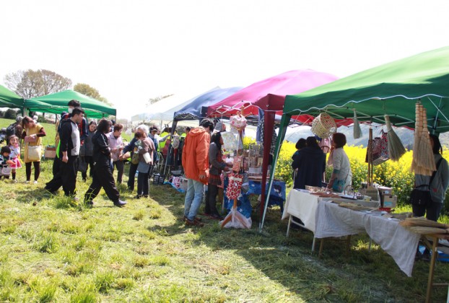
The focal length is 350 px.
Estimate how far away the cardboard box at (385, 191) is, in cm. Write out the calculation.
Opposite edges: (378, 190), (393, 190)
Real span: about 19.6 cm
Span in pixels = 393 - 378 = 15 px
Distance = focal length * real span / span in pixels = 350 * 19.6 / 15 = 457.3 cm
